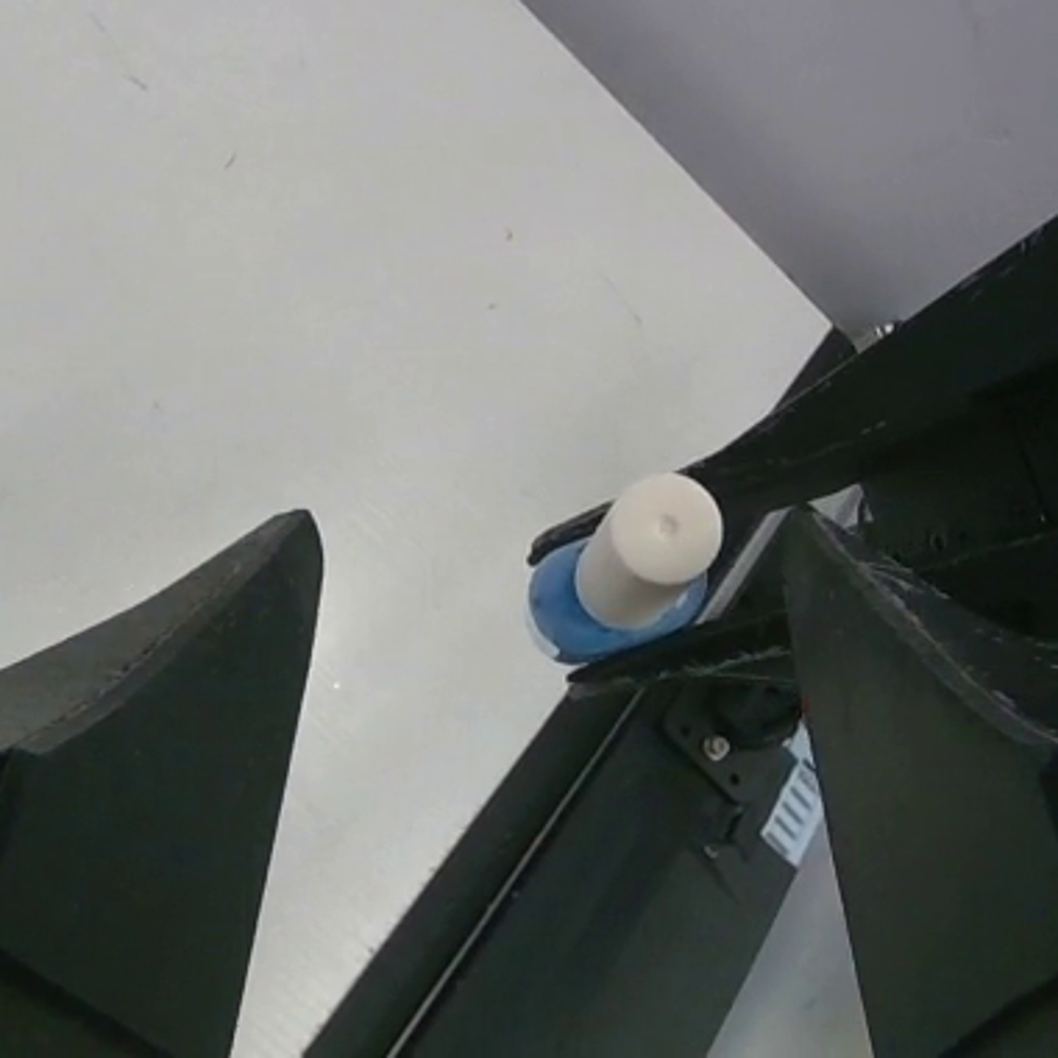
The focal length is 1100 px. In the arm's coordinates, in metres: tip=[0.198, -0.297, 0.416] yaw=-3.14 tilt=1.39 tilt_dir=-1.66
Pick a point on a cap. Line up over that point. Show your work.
Cap: pixel (655, 547)
Spot straight below the gripper: (127, 835)
Offset right in the image ≈ 0.029 m
Offset up in the image ≈ 0.010 m
Image right, in the arm's axes = (cos(yaw), sin(yaw)) = (cos(-3.14), sin(-3.14)) = (-1.000, -0.002)
Image up, in the arm's axes = (-sin(yaw), cos(yaw)) = (0.002, -1.000)
Move = offset right * image right + offset up * image up = 0.029 * (-1.000, -0.002) + 0.010 * (0.002, -1.000) = (-0.029, -0.010) m
Target = tip + move = (0.198, -0.297) + (-0.029, -0.010) = (0.169, -0.307) m
Distance to move = sqrt((-0.029)^2 + (-0.010)^2) = 0.031 m
Lined up before the move (within 0.02 m)? 0.031 >= 0.02, so no
